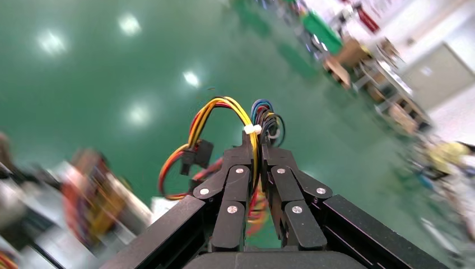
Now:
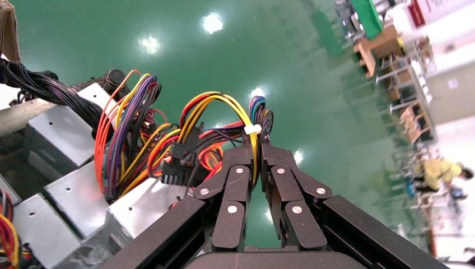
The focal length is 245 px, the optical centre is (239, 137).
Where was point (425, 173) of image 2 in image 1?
[433, 160]
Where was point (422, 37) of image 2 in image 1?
[381, 40]
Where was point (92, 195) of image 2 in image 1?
[74, 242]
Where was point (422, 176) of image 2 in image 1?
[430, 164]
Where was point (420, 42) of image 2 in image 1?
[382, 44]
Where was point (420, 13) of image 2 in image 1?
[372, 21]
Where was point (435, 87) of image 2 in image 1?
[411, 79]
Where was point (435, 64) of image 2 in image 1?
[403, 59]
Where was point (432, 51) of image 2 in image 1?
[395, 49]
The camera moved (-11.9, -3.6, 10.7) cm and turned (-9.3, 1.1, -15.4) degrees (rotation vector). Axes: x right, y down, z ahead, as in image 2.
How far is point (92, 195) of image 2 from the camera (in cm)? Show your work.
Match in image 1: (74, 242)
Lens distortion: small
With the camera's turn undone = (74, 242) rotated by (9.3, -1.1, 15.4) degrees = (58, 153)
Shift in y = 153 - 195 = -42 px
Pixels from centre = 153 - 137 = 16 px
Depth = (focal length × move down - pixels from centre × move ahead) / shift = (245 × (-3.6) - 16 × 10.7) / (-42) = (-882 - 171.2) / (-42) = -1053.2 / (-42) = 25.1 cm
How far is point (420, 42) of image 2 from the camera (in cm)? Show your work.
Match in image 1: (382, 44)
Lens distortion: small
With the camera's turn undone = (382, 44) rotated by (9.3, -1.1, 15.4) degrees = (411, 42)
Shift in x = 411 - 420 = -9 px, too small to triangulate
Depth by eye ≈ 482.3 cm
